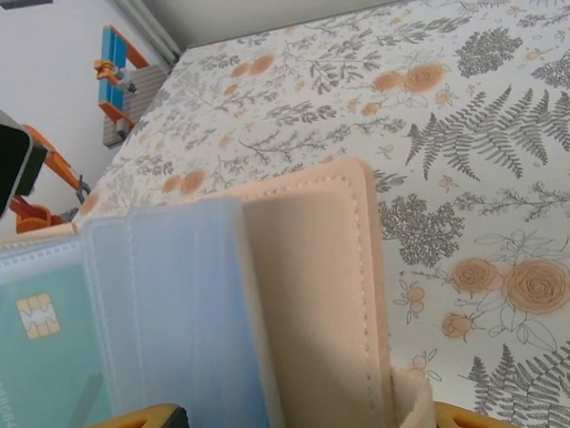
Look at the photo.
**Question:** Suppose the robot picks up the teal credit card located at (18, 366), then the blue sleeves located at (172, 355). Which way does its hand move between the picks, left or right?
**Answer:** right

**Question:** Starting above the teal credit card located at (18, 366), does the gripper need to move right in the image to reach the blue sleeves located at (172, 355)?
**Answer:** yes

